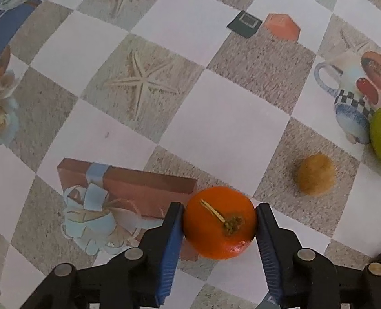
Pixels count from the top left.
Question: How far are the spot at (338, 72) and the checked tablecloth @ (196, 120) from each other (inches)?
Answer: Roughly 4.7 inches.

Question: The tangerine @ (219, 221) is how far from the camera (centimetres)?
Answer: Looks like 10.0 centimetres.

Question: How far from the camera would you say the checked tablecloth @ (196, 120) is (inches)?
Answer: Roughly 5.9 inches.

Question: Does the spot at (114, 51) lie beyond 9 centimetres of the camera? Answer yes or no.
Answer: Yes.

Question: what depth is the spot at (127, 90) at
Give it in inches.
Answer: Looks like 6.0 inches.

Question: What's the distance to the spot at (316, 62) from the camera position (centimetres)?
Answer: I'd say 15.8 centimetres.

